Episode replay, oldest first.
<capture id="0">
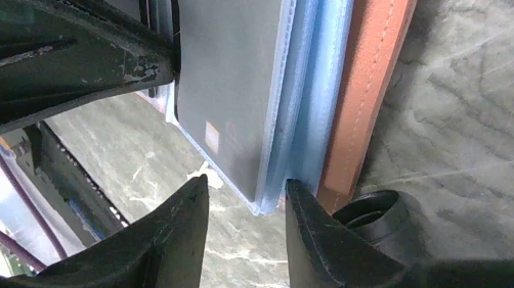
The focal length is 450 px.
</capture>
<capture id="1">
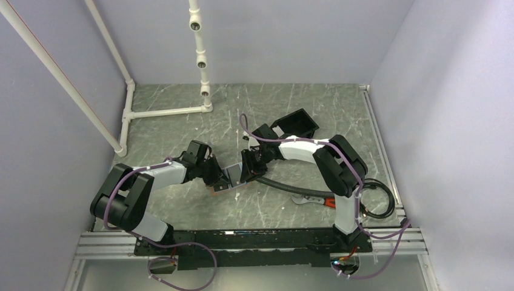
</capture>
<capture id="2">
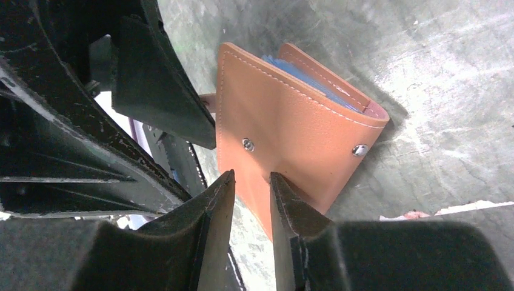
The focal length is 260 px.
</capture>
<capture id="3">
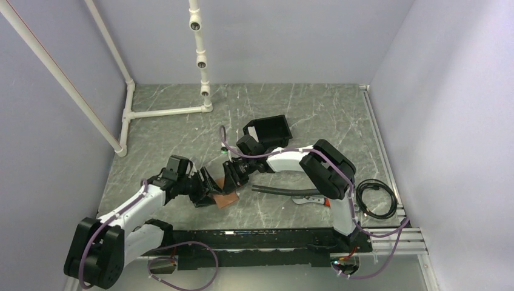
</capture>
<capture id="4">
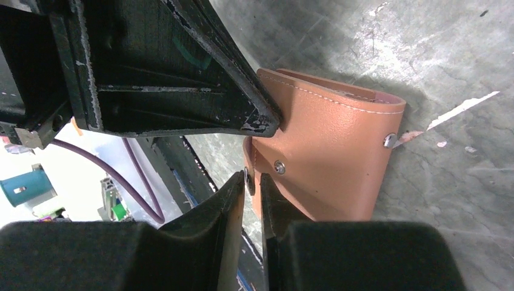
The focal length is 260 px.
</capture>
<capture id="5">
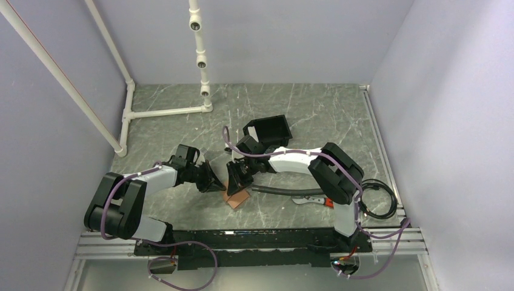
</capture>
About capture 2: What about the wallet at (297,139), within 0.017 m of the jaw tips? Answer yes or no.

no

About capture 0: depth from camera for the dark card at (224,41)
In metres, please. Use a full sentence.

Measured from the camera, the dark card at (224,41) is 0.130 m away.

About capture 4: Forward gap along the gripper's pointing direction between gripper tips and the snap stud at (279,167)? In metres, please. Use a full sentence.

The axial distance from the jaws to the snap stud at (279,167) is 0.006 m.

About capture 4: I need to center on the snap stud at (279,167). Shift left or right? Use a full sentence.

Relative to the gripper, the snap stud at (279,167) is on the right.

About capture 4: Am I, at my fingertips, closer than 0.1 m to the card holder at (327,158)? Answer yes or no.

yes

